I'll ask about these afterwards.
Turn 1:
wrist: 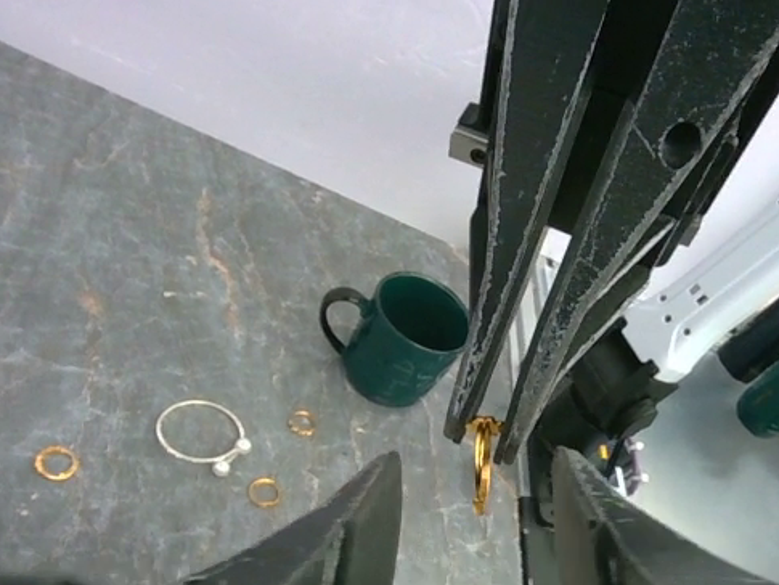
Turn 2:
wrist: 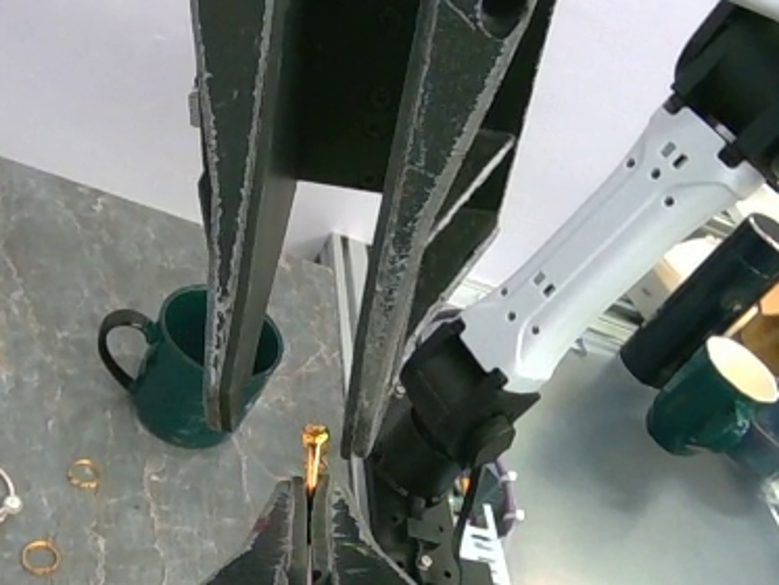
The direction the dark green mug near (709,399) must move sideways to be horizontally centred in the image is left.
